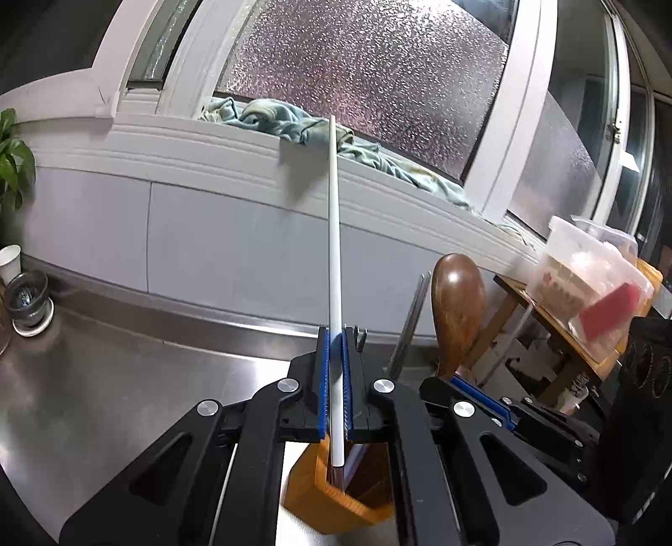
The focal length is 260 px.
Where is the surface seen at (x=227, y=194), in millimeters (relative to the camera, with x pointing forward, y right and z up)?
(222, -103, 73)

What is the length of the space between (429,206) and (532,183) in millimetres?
270

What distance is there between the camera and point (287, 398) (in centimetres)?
7.3

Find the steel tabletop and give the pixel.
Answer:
(106, 387)

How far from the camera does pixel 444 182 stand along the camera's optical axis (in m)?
0.28

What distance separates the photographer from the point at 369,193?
0.833 ft

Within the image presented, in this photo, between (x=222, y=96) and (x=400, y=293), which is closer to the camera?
(x=222, y=96)

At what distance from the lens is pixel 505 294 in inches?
15.56

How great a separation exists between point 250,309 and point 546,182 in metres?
0.55

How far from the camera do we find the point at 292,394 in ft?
0.24

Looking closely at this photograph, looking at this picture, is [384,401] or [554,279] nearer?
[384,401]

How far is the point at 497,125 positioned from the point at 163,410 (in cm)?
54.2

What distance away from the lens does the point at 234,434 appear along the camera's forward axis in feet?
0.21

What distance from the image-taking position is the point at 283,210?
9.58 inches

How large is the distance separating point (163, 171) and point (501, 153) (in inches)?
17.08

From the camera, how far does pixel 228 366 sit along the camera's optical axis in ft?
0.90

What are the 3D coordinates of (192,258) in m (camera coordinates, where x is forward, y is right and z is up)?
(0.245, -0.152, 0.014)

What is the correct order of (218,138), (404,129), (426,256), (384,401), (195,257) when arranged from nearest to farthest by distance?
(384,401), (218,138), (195,257), (404,129), (426,256)
